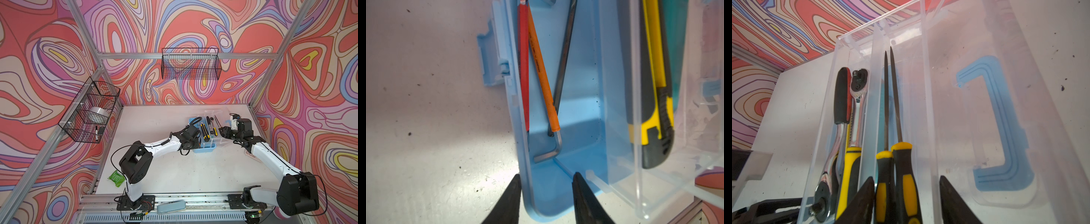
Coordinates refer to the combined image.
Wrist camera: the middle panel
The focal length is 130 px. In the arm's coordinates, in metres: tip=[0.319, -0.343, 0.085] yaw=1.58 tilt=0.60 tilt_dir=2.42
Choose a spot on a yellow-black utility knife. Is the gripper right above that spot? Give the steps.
Yellow-black utility knife: at (656, 96)
Spot straight below the gripper: (521, 151)
Offset right in the picture ≈ 0.062 m
Offset up in the picture ≈ 0.058 m
Picture right, in the arm's axes = (cos(yaw), sin(yaw)) = (cos(1.58), sin(1.58)) = (-0.009, 1.000)
Picture up, in the arm's axes = (-sin(yaw), cos(yaw)) = (-1.000, -0.009)
Move = offset right × picture right + offset up × picture up = 0.062 × (-0.009, 1.000) + 0.058 × (-1.000, -0.009) = (-0.059, 0.061) m
Goal = tip + move = (0.319, -0.343) + (-0.059, 0.061) = (0.260, -0.282) m
Distance to move = √((-0.059)² + 0.061²) = 0.085 m
Lined up (within 0.02 m)? 0.085 ≥ 0.02, so no
